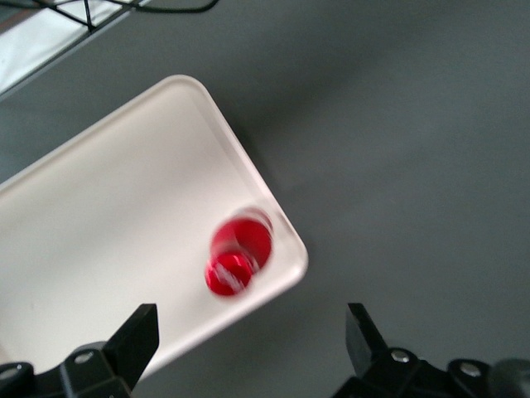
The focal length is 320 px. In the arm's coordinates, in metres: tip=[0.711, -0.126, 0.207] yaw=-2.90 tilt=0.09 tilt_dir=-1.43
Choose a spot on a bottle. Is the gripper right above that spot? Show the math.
Bottle: at (242, 242)
Going straight down, the gripper lands at: (253, 277)
Gap right in the image ≈ -0.008 m
Gap up in the image ≈ 0.021 m
Image right, in the arm's axes = (cos(yaw), sin(yaw)) = (cos(-2.90), sin(-2.90)) = (-0.971, -0.239)
Image up, in the arm's axes = (-sin(yaw), cos(yaw)) = (0.239, -0.971)
Move = gap right * image right + gap up * image up = -0.008 * (-0.971, -0.239) + 0.021 * (0.239, -0.971) = (0.013, -0.018) m
Goal = tip + move = (0.711, -0.126) + (0.013, -0.018) = (0.724, -0.144) m
Length of the move = sqrt(0.013^2 + (-0.018)^2) = 0.022 m
Lined up (within 0.02 m)? 0.022 >= 0.02, so no
